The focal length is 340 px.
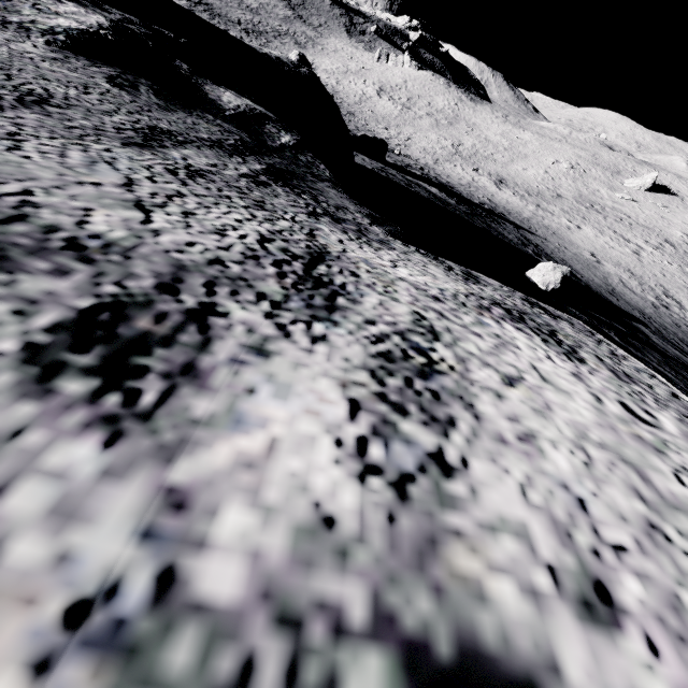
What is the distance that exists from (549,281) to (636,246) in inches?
1235

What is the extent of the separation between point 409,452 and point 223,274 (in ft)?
1.73

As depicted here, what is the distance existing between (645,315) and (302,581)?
1983 centimetres

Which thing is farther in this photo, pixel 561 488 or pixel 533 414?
pixel 533 414

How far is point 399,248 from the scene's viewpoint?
4.96ft

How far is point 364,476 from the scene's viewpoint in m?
0.42

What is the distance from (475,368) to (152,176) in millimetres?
1085

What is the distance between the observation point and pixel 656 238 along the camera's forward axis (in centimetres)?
3173

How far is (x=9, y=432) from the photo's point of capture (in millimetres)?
344

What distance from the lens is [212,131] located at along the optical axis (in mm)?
2020

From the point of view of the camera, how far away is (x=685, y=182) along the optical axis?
50344 mm

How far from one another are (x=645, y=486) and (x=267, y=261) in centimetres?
87

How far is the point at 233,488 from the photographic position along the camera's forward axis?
36 centimetres

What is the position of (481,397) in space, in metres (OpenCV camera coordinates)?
(0.25, 0.10, 0.64)

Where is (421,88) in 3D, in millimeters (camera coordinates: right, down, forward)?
(13657, -44740, 60281)

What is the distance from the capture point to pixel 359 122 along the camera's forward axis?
4053 cm

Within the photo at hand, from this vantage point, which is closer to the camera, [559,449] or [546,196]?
[559,449]

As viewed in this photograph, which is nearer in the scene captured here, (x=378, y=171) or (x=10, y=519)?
(x=10, y=519)

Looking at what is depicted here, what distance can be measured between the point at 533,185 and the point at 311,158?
45.6m

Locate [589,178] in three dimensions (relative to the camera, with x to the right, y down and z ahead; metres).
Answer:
(31.87, -21.41, 44.62)

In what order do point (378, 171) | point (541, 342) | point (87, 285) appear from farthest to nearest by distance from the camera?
point (378, 171) > point (541, 342) > point (87, 285)

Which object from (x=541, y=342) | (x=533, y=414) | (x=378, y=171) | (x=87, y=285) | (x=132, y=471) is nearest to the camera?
(x=132, y=471)

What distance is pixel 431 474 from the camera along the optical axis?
45 cm
